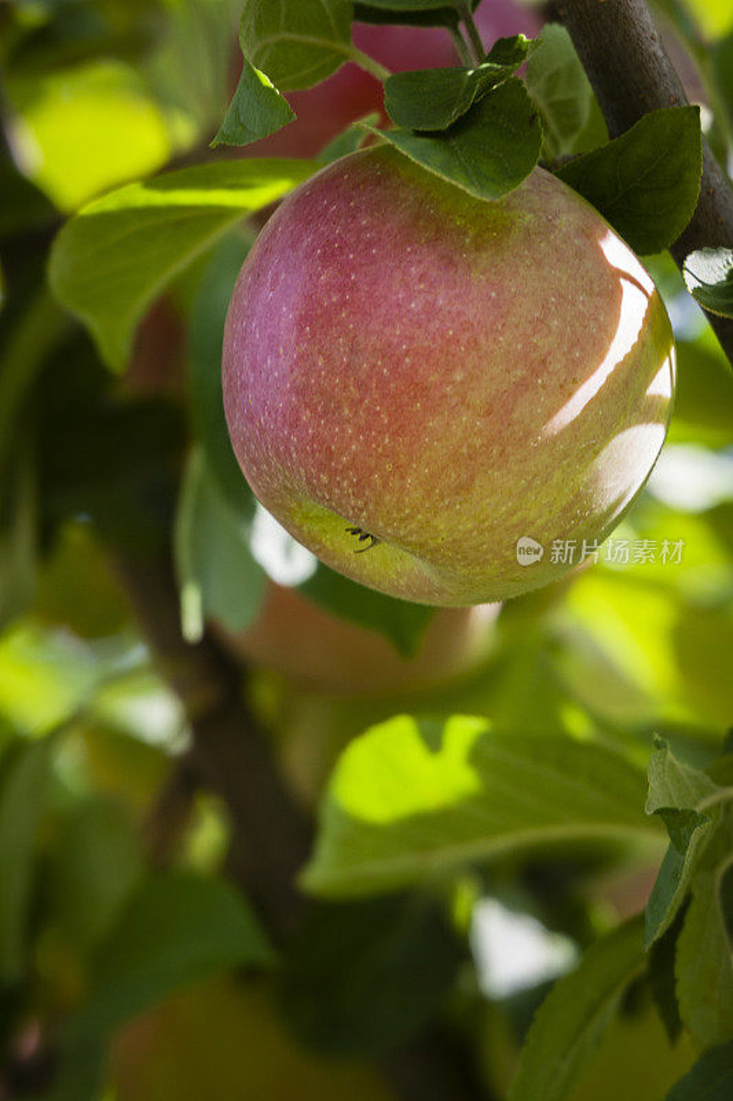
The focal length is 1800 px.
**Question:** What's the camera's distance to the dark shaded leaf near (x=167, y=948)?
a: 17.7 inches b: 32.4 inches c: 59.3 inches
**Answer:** a

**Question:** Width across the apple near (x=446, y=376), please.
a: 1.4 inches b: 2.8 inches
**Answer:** b

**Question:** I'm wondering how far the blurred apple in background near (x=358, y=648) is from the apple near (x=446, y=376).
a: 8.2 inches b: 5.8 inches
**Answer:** a

